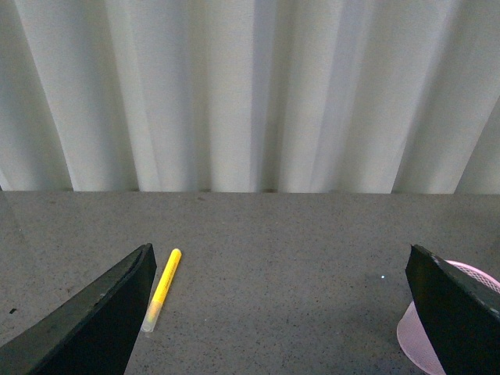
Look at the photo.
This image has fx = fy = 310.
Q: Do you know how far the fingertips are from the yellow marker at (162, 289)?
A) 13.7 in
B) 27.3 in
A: A) 13.7 in
